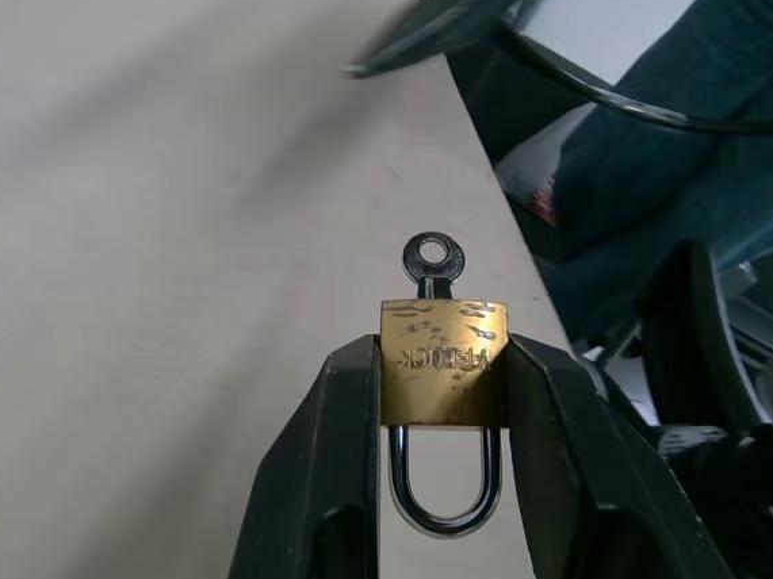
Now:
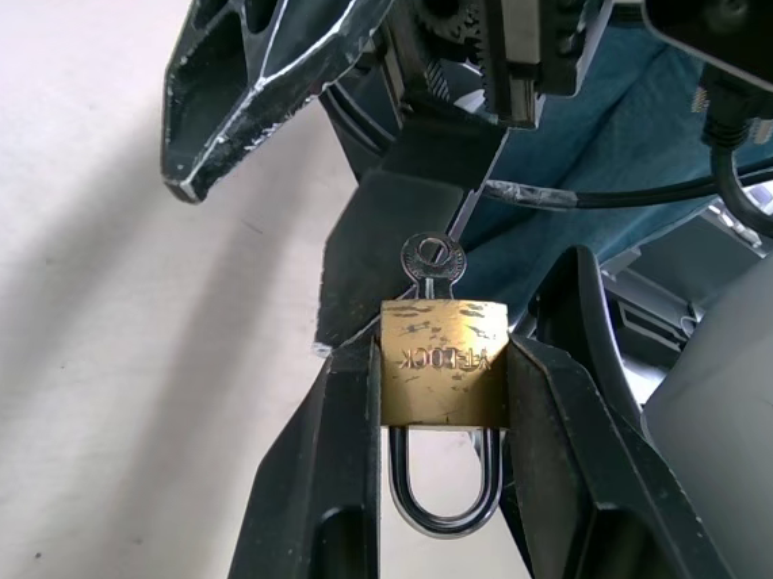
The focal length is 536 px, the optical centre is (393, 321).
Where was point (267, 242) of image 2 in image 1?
[401, 188]
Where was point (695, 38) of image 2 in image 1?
out of view
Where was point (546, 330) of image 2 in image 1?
[650, 328]
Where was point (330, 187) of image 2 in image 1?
[457, 152]
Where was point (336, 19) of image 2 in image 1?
out of view
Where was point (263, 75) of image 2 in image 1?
out of view
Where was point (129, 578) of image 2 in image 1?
hidden
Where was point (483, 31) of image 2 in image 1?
out of view
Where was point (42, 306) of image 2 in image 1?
[223, 208]
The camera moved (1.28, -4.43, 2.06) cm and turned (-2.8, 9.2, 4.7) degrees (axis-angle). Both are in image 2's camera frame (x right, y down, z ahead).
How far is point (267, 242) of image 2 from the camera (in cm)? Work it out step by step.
In image 1: (401, 188)
Lens distortion: small
With the camera's turn undone = (401, 188) rotated by (2.8, -9.2, -4.7) degrees = (302, 161)
Shift in y = 161 - 242 = -81 px
Pixels from centre = 161 - 321 = -160 px
Depth = (focal length * move down - pixels from centre * move ahead) / shift = (536 * (-4.43) - (-160) * 2.06) / (-81) = (-2374.48 - (-329.6)) / (-81) = -2044.88 / (-81) = 25.2 cm
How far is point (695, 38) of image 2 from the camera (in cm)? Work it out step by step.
In image 1: out of view, so can't triangulate
Estimated depth ≈ 12.0 cm
